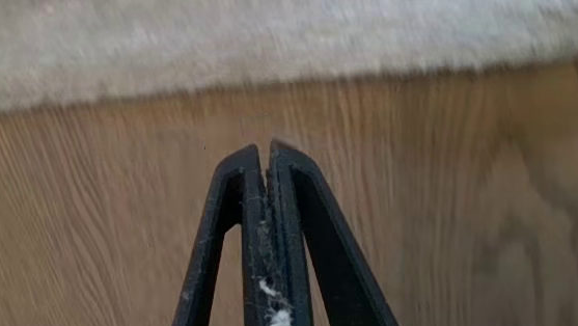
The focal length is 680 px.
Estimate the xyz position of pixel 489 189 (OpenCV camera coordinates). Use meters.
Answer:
(0.131, 0.018, 0.468)

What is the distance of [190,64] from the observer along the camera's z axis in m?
0.406

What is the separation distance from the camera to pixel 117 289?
18.96 inches

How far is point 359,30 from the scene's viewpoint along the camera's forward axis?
1.304 ft

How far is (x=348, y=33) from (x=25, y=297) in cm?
29.8

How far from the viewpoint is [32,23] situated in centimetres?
39.0

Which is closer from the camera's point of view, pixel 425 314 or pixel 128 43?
pixel 128 43

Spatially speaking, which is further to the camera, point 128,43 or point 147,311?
point 147,311

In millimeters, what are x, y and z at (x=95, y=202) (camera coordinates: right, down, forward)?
(-133, 27, 452)

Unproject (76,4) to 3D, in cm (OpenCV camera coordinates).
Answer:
(-12.5, -9.2, 38.8)

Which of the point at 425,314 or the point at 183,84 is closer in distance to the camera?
the point at 183,84

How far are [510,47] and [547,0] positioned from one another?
30mm

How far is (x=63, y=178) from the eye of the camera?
1.452 feet

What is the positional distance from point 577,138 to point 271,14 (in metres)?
0.215

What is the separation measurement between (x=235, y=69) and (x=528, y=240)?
23.9 centimetres

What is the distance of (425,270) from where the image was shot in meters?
0.491

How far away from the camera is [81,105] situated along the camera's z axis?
0.421 metres

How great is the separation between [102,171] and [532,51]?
271 millimetres

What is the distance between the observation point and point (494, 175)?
0.464 meters

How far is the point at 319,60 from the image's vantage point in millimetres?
405

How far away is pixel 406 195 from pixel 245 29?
15.9 cm
